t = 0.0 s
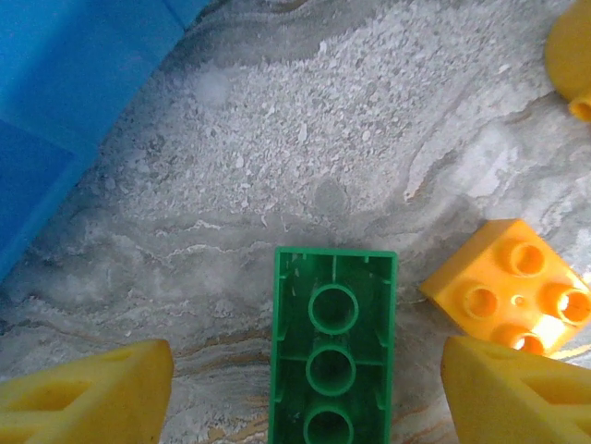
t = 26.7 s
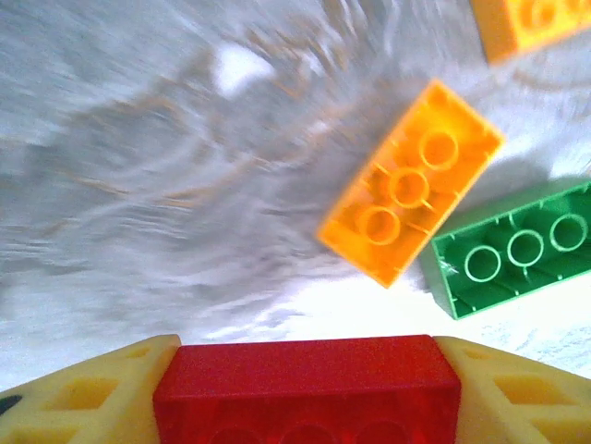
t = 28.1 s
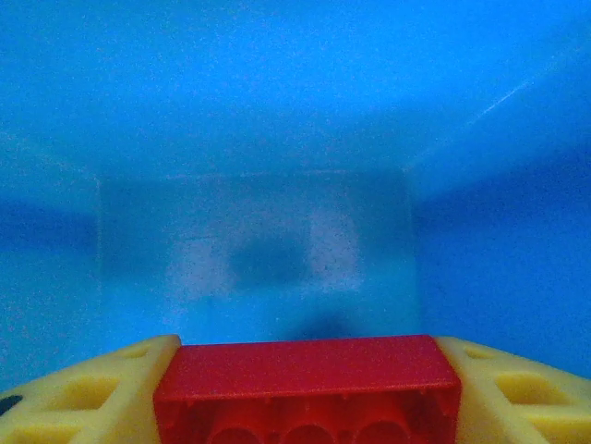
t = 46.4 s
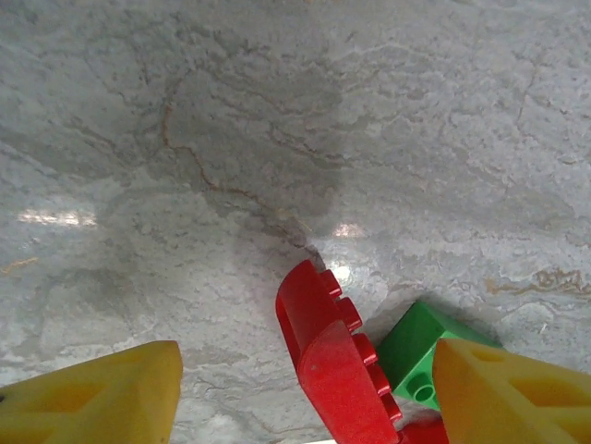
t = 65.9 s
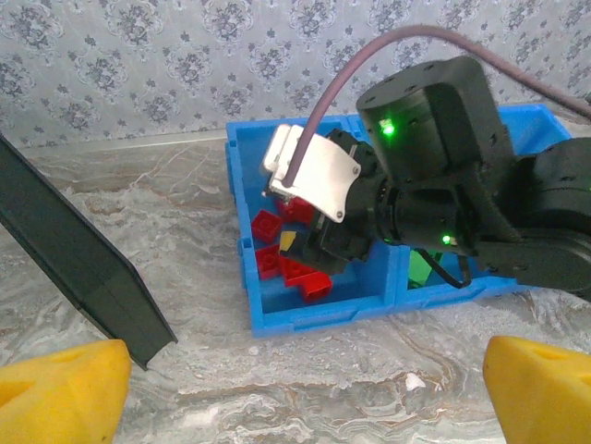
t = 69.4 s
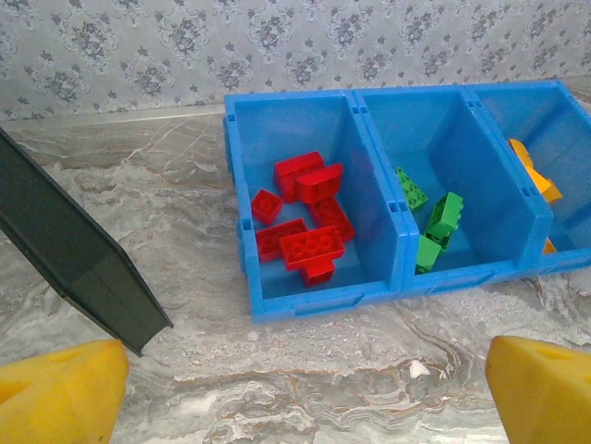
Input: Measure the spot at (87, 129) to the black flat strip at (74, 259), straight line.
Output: About 0.356 m
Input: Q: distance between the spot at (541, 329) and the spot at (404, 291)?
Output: About 0.195 m
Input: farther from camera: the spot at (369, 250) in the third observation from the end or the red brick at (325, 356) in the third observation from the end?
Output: The spot at (369, 250) in the third observation from the end
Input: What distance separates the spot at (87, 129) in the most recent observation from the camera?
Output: About 0.507 m
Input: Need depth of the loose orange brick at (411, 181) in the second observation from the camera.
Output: About 0.123 m
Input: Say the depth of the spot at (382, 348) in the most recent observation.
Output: About 0.392 m
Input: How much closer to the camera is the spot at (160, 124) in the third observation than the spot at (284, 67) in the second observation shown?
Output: 0.037 m
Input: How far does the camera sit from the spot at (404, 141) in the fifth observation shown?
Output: About 0.204 m
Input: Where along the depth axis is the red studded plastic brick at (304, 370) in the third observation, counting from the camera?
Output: About 0.072 m
